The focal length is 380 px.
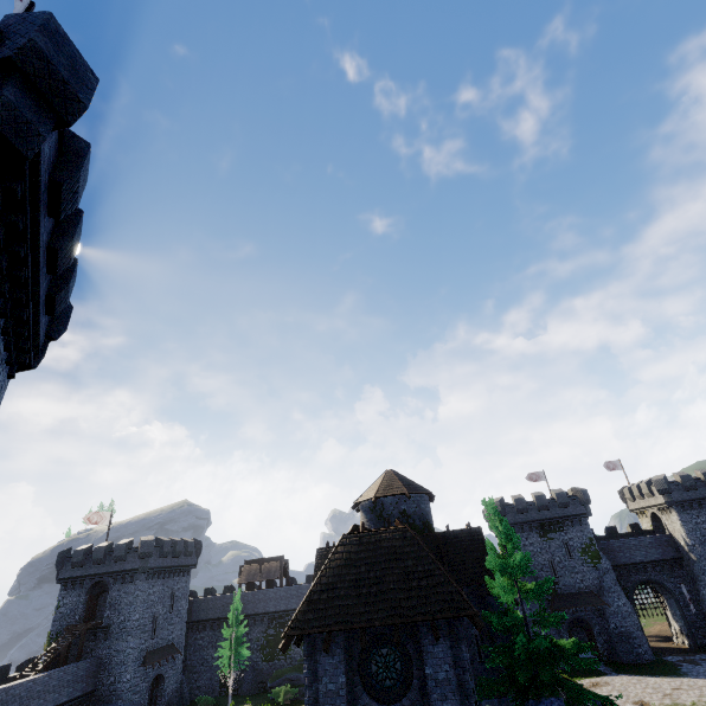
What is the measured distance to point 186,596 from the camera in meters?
49.3

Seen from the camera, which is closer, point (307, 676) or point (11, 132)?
point (11, 132)

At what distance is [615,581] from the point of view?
42.9 metres

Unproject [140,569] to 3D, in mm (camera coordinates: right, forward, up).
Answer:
(-23013, 42451, -23520)

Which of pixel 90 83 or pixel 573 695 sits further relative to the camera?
pixel 573 695

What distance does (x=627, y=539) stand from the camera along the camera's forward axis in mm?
46576

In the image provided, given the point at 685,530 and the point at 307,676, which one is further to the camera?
the point at 685,530

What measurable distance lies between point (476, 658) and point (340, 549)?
44.5 ft

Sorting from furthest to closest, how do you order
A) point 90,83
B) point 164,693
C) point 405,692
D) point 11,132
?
point 164,693
point 405,692
point 90,83
point 11,132

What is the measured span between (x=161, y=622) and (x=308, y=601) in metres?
41.0

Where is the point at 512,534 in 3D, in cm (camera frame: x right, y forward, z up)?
(730, 1715, -825)

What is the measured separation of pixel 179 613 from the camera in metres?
47.5

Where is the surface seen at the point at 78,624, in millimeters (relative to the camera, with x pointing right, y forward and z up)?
(-27990, 40272, -27862)

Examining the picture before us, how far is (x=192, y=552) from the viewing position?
50.4m

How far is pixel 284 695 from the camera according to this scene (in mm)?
40713

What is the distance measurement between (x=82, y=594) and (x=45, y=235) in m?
48.7

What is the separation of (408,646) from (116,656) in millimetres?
41452

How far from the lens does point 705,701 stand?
1094 inches

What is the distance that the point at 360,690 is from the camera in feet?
44.5

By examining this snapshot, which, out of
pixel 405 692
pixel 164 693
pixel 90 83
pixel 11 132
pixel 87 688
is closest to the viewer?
pixel 11 132

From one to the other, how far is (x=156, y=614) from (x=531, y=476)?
52.1 m

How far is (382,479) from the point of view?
29667 mm

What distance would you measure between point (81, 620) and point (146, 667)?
8.82 meters
